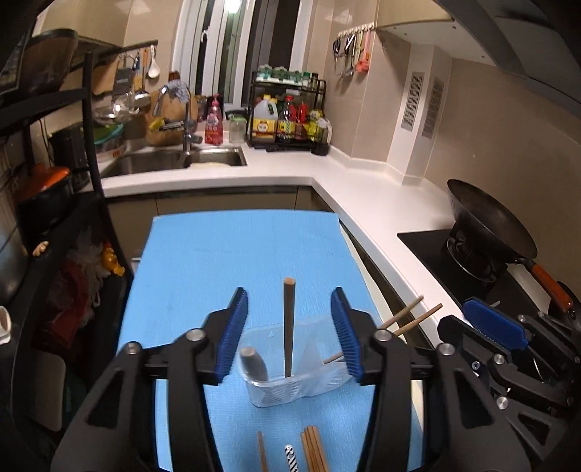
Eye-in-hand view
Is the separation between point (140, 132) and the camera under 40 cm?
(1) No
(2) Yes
1
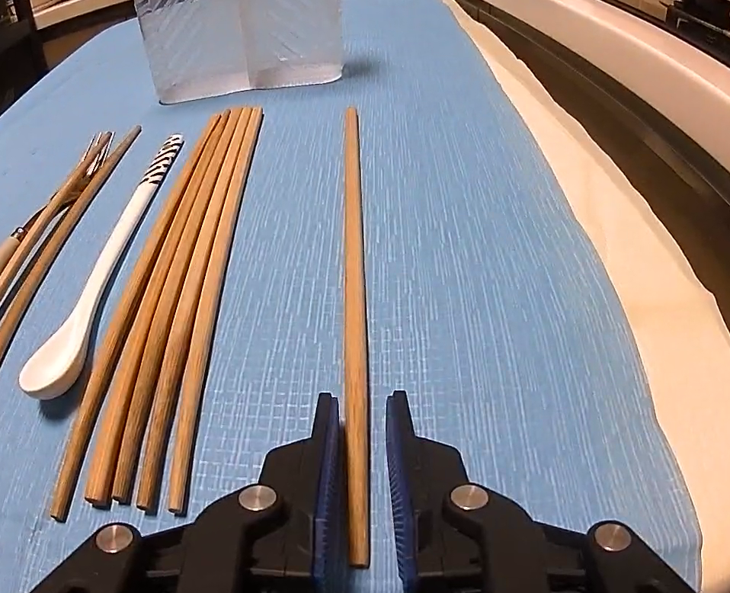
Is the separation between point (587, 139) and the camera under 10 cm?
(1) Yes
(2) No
2
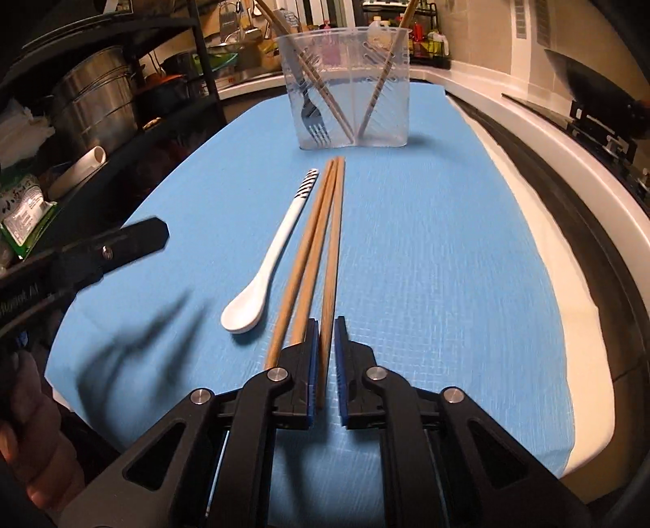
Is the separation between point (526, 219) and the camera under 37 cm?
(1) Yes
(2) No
1
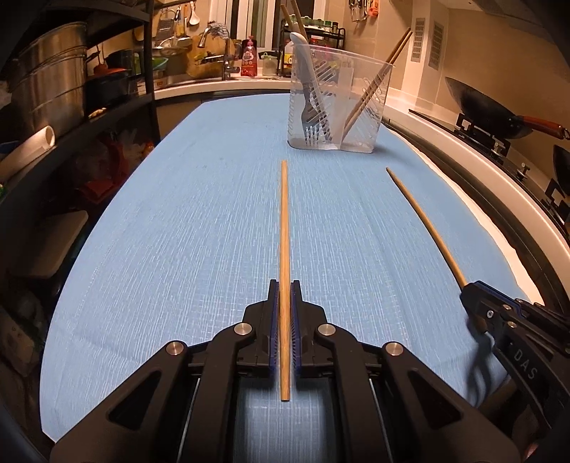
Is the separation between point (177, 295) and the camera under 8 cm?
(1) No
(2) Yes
1
